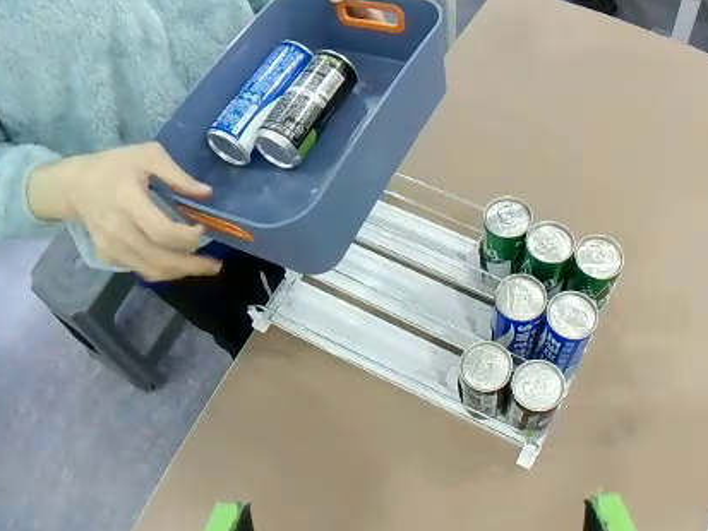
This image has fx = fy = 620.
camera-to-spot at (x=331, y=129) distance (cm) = 61.3
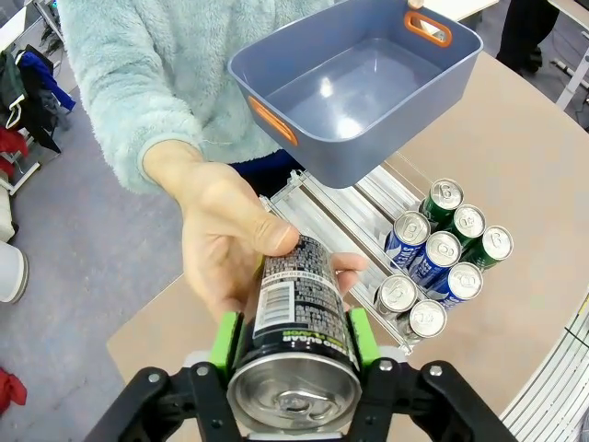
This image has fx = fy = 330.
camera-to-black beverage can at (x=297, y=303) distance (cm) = 12.1
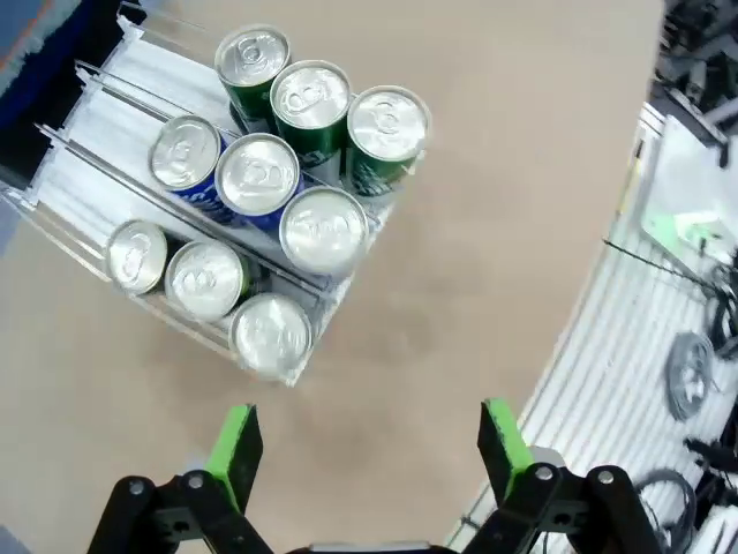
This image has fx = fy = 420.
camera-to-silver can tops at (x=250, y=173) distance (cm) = 23.7
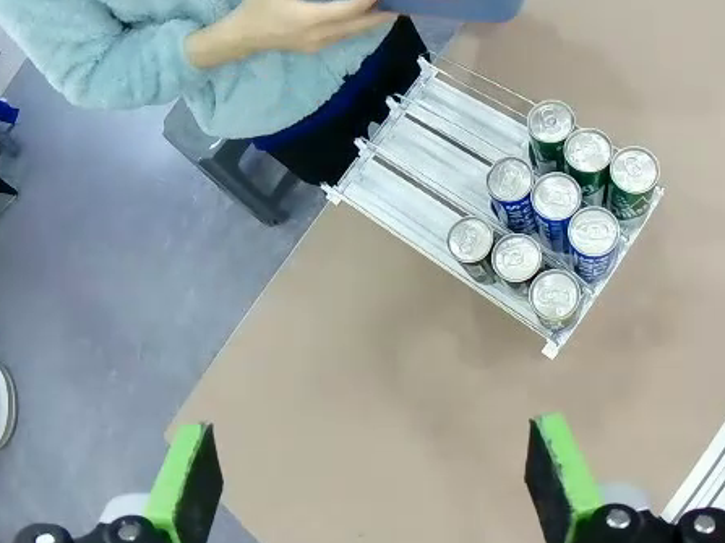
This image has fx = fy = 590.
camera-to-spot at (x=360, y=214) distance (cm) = 79.7
